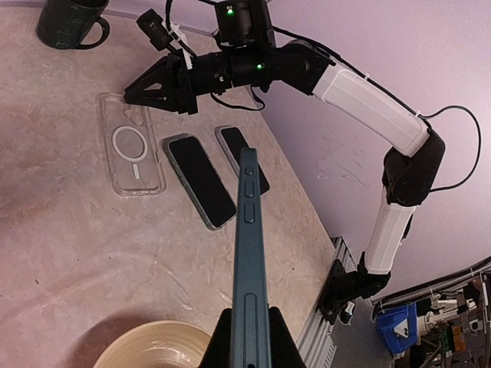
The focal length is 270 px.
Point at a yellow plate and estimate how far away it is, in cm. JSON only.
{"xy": [163, 344], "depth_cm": 24.7}
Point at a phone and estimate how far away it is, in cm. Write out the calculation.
Pixel: (182, 149)
Edges: (175, 136), (225, 223)
Apparent span = sqrt((225 - 175)^2 + (223 - 136)^2) = 100 px
Actual span: about 15.5 cm
Distance = focal length * actual span / apparent span = 270 * 15.5 / 100 = 41.9 cm
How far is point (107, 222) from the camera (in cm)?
27.2
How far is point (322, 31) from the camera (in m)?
0.646
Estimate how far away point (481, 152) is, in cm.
52.8
